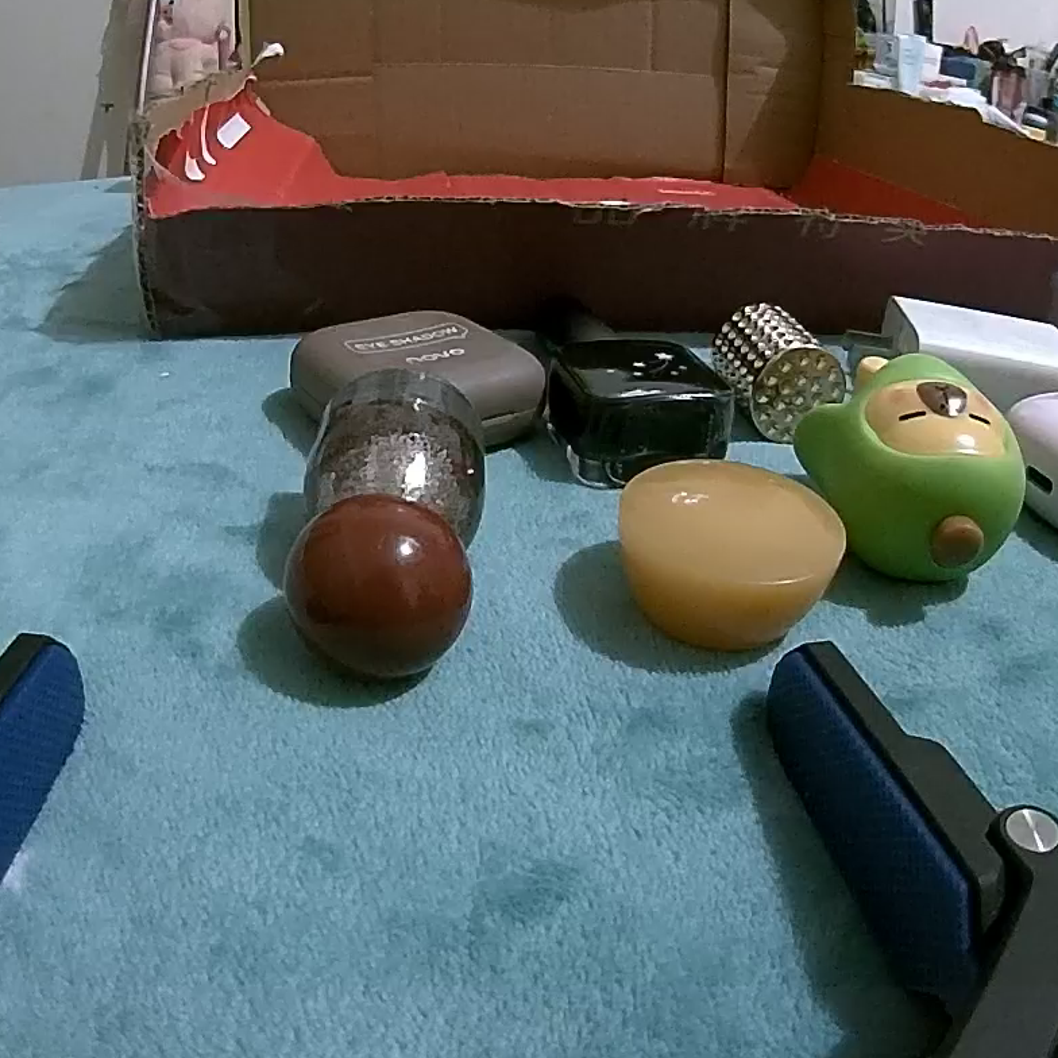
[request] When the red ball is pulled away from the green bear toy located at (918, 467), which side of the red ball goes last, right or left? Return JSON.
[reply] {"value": "right"}
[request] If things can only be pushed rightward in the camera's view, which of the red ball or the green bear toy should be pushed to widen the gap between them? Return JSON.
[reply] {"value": "the green bear toy"}
